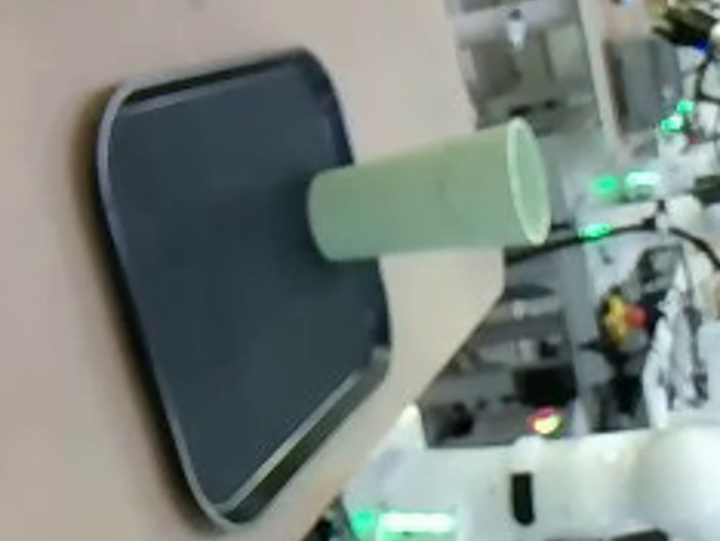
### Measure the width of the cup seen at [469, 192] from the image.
0.071 m

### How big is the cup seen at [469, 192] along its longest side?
0.170 m

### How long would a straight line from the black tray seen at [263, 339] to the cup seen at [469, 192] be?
0.169 m

